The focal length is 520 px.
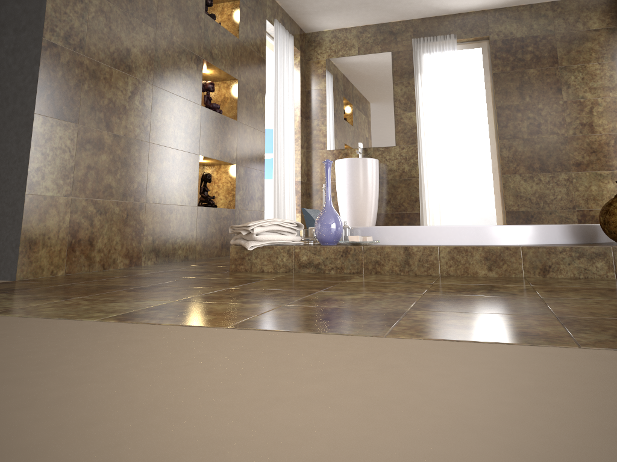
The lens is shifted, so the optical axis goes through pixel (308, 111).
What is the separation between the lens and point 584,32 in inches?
207

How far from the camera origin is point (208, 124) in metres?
3.81

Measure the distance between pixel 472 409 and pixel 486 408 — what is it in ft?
0.06

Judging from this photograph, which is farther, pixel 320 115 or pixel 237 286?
pixel 320 115

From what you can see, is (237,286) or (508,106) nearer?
(237,286)

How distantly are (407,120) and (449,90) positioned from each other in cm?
55

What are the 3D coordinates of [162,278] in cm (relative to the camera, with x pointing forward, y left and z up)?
(219, 61, -70)

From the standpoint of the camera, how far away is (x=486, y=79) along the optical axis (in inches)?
219

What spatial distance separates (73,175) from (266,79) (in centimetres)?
360

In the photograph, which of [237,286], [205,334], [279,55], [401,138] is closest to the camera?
[205,334]

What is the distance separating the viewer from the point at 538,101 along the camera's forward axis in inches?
207

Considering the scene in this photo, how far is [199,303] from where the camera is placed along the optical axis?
145 cm

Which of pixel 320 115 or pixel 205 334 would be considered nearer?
pixel 205 334

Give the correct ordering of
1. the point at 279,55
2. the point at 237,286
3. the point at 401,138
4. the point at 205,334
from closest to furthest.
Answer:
the point at 205,334 < the point at 237,286 < the point at 279,55 < the point at 401,138

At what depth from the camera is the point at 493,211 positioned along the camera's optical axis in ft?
24.9

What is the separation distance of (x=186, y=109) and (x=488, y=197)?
5.52 meters

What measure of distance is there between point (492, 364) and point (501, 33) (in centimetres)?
520

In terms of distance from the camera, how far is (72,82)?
255 cm

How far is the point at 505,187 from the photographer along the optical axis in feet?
17.1

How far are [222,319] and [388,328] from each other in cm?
38

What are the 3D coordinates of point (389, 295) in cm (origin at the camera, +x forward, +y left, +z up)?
(159, -25, -56)

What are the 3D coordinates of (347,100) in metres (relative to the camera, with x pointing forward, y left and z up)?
(5.90, -0.45, 0.13)

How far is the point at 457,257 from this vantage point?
7.29ft
